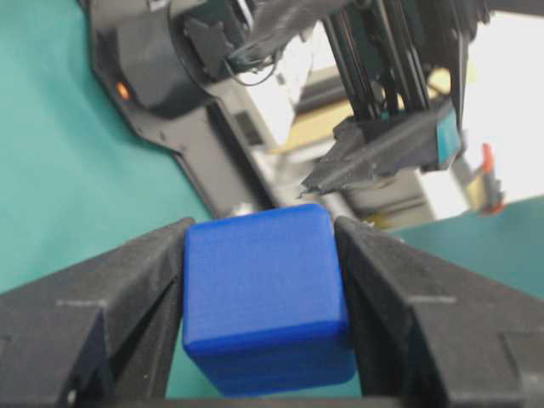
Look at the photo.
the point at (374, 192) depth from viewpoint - 2145 millimeters
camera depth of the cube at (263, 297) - 123 millimeters
